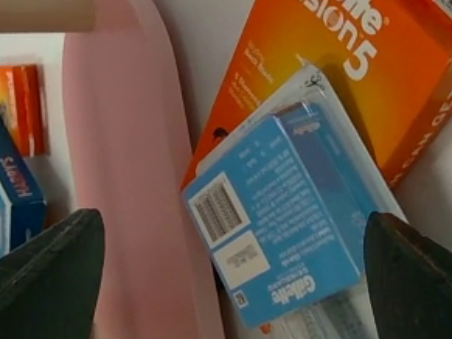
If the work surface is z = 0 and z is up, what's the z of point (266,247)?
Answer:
4.8 cm
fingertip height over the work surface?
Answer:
11.4 cm
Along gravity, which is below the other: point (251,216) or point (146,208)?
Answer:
point (146,208)
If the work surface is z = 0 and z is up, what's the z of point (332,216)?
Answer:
4.5 cm
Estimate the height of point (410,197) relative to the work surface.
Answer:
0.0 cm
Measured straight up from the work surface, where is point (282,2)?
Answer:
2.6 cm
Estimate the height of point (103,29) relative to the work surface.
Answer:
2.8 cm
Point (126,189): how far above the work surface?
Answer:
2.8 cm
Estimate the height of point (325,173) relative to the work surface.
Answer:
4.2 cm
